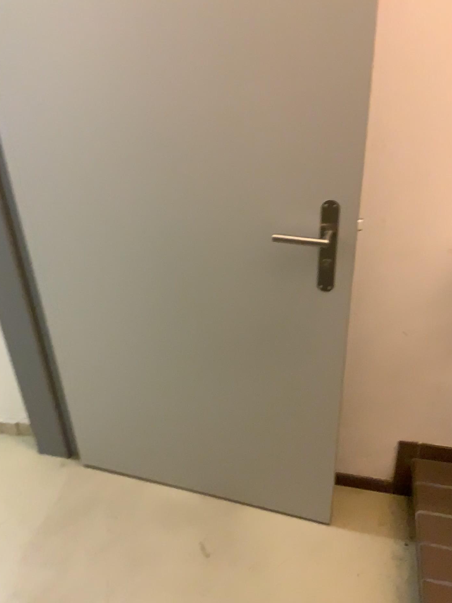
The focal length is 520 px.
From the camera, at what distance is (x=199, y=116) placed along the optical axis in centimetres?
115

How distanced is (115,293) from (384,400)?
2.91 feet

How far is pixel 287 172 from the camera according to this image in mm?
1164

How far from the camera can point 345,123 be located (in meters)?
1.07

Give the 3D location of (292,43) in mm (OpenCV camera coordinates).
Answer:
(132, -515, 1033)

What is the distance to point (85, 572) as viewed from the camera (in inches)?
62.3

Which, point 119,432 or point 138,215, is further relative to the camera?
point 119,432

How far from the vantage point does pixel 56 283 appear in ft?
5.18

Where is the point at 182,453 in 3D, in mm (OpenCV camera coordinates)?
(-145, 511, 1754)

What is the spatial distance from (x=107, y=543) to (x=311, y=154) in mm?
1337

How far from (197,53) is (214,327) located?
0.69 m

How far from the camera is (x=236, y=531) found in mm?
1685

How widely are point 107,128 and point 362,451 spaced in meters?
1.28

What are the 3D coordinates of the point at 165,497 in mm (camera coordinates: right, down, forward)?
(-209, 680, 1812)

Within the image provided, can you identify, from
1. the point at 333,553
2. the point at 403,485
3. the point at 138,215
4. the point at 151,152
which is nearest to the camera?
the point at 151,152

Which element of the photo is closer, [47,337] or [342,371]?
[342,371]

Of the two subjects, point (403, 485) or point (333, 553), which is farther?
point (403, 485)

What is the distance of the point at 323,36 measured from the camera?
3.32ft

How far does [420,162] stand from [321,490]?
1.04 m

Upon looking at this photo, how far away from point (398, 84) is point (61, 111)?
0.80 m

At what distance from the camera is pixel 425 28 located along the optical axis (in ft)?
3.63

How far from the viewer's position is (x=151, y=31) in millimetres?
1099

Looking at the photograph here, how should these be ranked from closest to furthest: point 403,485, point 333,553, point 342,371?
point 342,371, point 333,553, point 403,485
